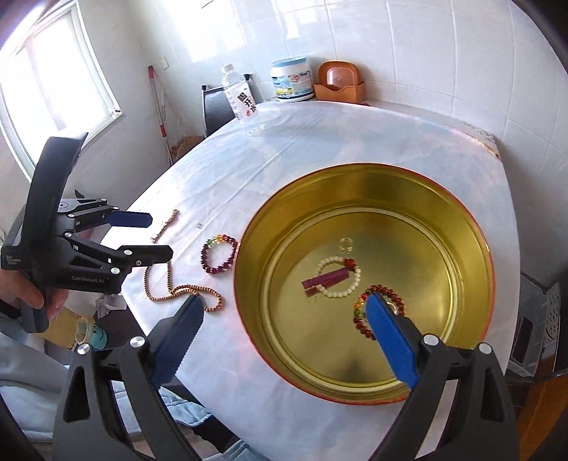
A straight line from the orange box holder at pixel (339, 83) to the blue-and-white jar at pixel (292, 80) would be 15.7 cm long.
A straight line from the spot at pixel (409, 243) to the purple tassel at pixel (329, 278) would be 12.2 cm long.
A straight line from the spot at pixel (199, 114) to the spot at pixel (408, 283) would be 147.1 cm long.
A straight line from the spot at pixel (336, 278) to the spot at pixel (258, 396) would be 16.9 cm long.
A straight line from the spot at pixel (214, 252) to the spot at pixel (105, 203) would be 18.6 cm long.
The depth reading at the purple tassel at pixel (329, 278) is 25.6 cm.
